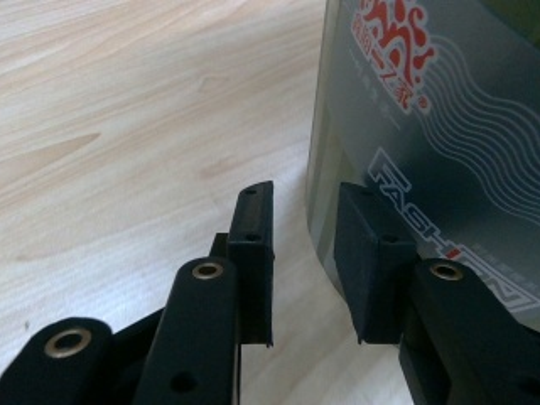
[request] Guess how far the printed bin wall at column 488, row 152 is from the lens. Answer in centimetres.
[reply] It's about 7.1 centimetres away.
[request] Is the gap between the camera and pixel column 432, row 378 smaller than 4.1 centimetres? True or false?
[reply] False.
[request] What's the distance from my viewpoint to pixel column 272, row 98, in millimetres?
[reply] 223 millimetres from the camera.
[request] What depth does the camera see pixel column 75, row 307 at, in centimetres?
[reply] I'd estimate 15.2 centimetres.
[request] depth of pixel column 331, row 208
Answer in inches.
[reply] 5.6 inches or so.
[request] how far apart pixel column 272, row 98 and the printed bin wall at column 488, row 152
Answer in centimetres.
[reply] I'd say 16.6 centimetres.
